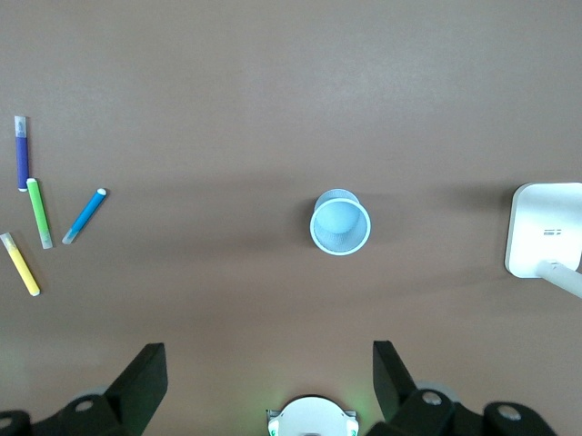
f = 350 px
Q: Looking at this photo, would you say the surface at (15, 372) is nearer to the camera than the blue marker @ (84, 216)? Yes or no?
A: no
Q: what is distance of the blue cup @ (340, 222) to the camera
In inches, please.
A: about 24.4in
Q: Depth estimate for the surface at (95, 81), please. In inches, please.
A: about 23.1in
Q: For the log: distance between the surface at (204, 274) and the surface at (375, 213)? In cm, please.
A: about 33.8cm
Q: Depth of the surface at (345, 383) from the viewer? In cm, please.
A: about 71.8cm
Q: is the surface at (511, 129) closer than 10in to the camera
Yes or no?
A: no
